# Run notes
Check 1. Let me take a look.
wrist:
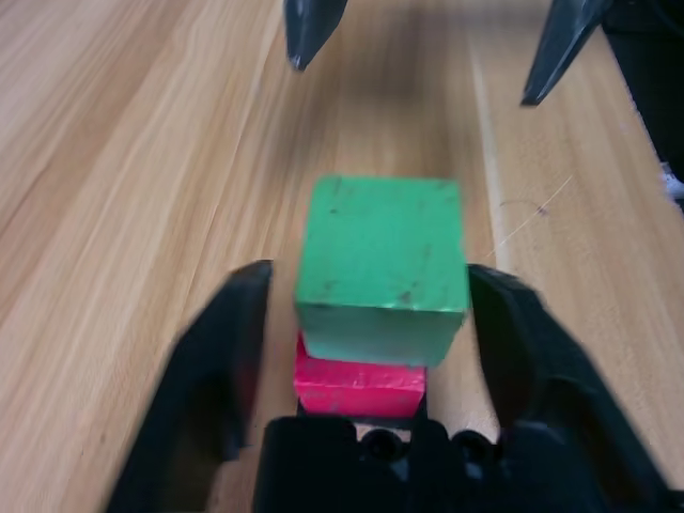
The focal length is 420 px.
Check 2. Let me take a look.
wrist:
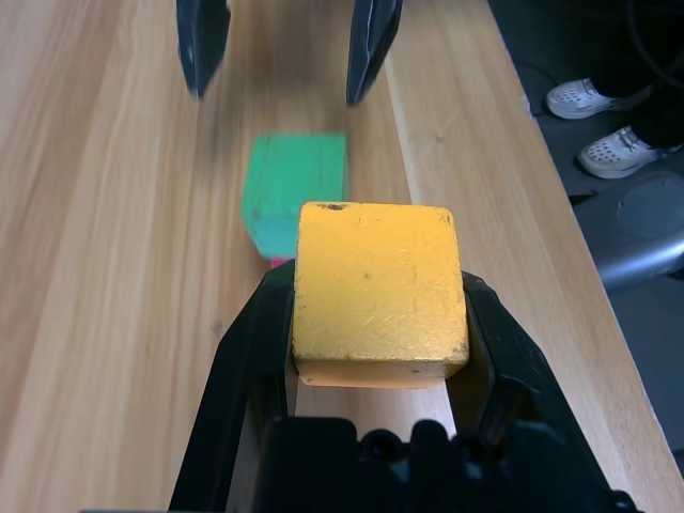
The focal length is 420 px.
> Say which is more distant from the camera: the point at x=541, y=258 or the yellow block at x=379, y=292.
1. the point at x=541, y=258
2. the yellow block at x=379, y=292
1. the point at x=541, y=258
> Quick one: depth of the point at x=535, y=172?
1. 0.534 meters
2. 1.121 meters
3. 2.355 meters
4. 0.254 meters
4. 0.254 meters
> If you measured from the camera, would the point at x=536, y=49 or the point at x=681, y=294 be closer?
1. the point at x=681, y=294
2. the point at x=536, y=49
1. the point at x=681, y=294
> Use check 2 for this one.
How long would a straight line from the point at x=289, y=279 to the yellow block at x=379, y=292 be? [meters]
0.024 meters
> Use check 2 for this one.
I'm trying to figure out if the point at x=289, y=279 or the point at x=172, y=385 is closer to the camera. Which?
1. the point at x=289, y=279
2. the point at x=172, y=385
1. the point at x=289, y=279
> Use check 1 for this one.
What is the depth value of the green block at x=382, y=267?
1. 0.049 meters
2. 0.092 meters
2. 0.092 meters
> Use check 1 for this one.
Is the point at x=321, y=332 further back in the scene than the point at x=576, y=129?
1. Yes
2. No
2. No
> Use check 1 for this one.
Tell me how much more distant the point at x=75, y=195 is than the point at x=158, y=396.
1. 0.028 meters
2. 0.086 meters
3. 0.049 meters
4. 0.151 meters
4. 0.151 meters
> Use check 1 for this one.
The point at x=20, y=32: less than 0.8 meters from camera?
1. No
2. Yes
2. Yes
